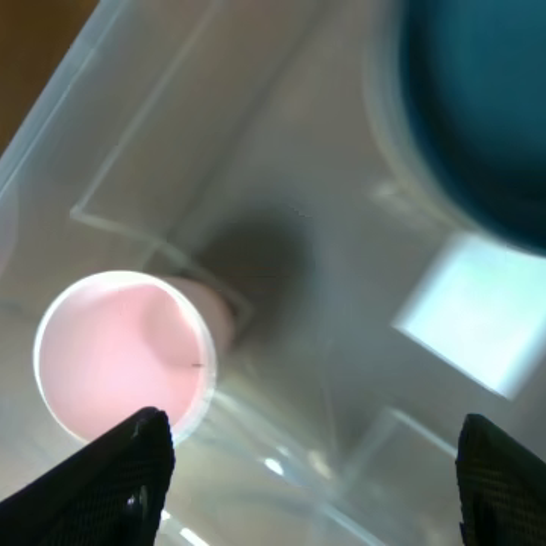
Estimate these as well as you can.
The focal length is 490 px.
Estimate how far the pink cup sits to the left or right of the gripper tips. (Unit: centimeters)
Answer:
left by 10.0
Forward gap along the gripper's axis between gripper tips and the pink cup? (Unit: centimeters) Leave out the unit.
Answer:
17.0
